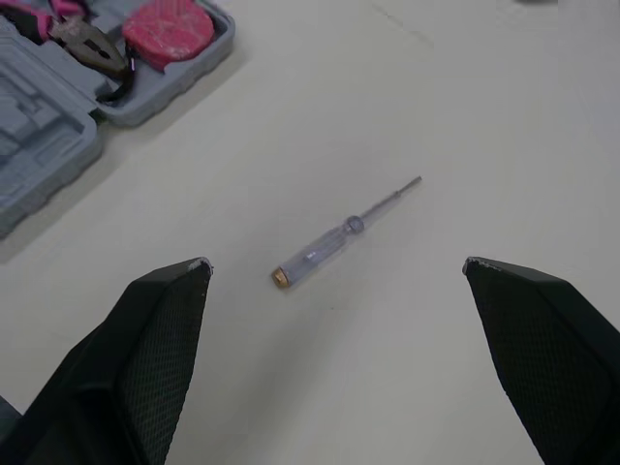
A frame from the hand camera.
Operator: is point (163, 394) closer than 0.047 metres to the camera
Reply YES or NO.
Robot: NO
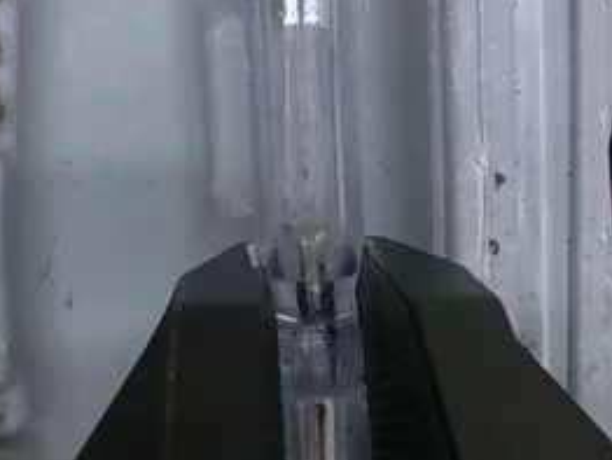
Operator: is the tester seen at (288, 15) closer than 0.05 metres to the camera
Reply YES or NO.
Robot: NO
